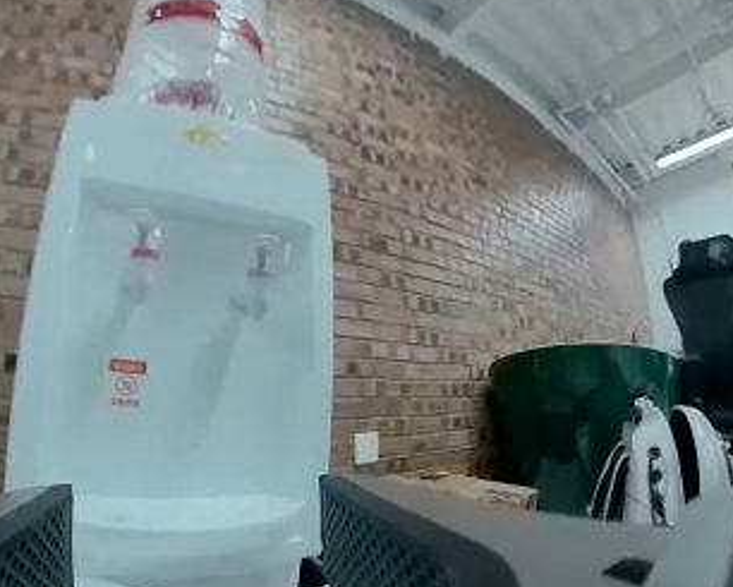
**Question:** Which is nearest the camera out of the spot at (x=480, y=427) and the spot at (x=276, y=446)?
**Answer:** The spot at (x=276, y=446)

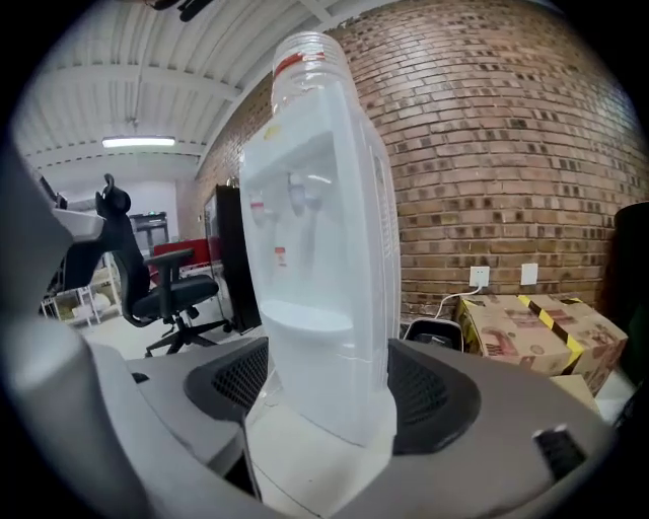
**Question:** Which is nearest the camera out of the spot at (x=300, y=313) and the spot at (x=330, y=124)?
**Answer:** The spot at (x=330, y=124)

